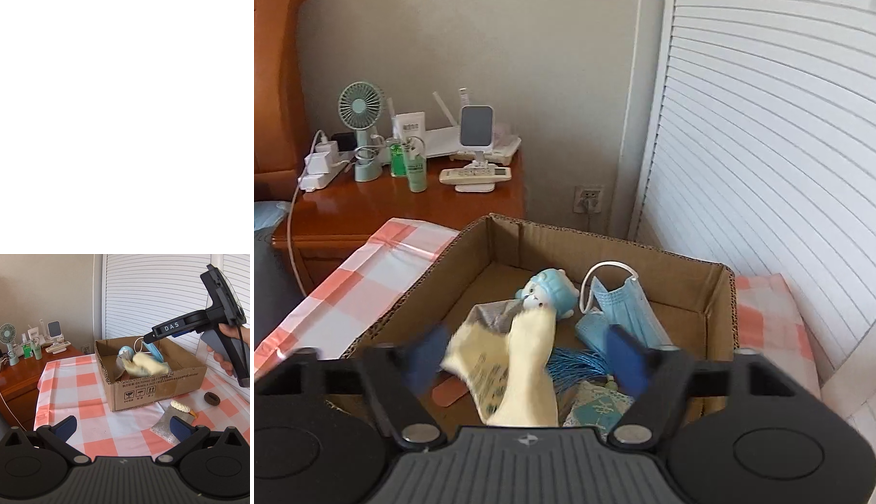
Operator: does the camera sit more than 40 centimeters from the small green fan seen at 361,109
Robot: Yes
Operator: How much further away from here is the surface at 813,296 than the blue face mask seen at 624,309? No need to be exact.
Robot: Approximately 11 centimeters
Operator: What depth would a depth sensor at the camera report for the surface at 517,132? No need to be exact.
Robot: Approximately 88 centimeters
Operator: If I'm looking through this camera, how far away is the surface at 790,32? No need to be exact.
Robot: Approximately 35 centimeters
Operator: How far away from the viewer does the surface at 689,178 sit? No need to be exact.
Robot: Approximately 70 centimeters
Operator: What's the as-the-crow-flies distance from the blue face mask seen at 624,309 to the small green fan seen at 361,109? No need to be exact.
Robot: Approximately 66 centimeters
